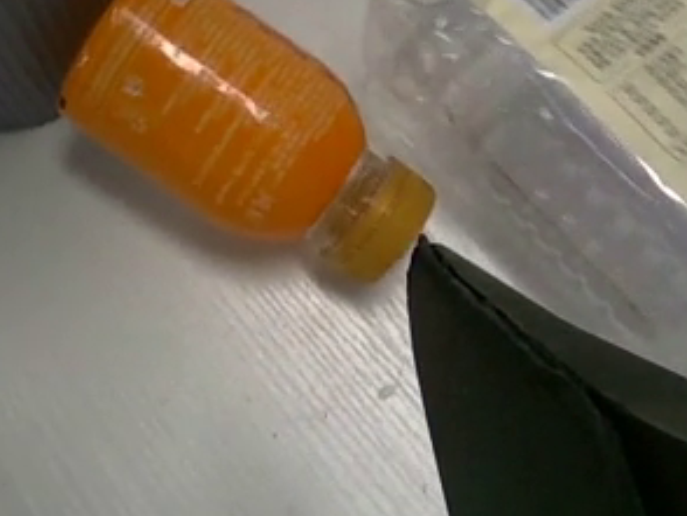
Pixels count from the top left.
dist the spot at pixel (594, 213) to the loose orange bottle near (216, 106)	113 millimetres
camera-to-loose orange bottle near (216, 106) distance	262 millimetres
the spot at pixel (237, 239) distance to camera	320 millimetres
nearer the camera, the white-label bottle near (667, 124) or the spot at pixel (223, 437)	the white-label bottle near (667, 124)
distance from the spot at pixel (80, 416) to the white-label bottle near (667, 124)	199 millimetres
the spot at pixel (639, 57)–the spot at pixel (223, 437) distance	171 millimetres
